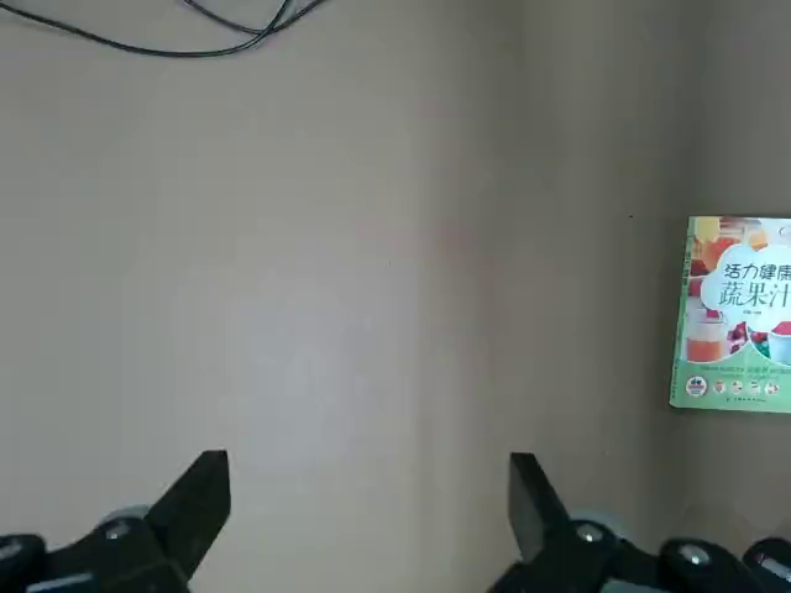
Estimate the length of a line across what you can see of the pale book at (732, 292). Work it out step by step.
Real span ≈ 24.0 cm
Edges: (729, 409), (734, 216)
Span in pixels = sqrt((734 - 729)^2 + (409 - 216)^2) = 193 px
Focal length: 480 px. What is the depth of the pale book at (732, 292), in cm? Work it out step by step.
Depth = focal length * real span / span in pixels = 480 * 24.0 / 193 = 59.7 cm
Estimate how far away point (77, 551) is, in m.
0.096
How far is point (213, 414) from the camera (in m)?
0.608
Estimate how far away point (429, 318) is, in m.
0.596
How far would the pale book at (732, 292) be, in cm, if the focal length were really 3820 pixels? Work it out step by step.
Depth = focal length * real span / span in pixels = 3820 * 24.0 / 193 = 475.0 cm
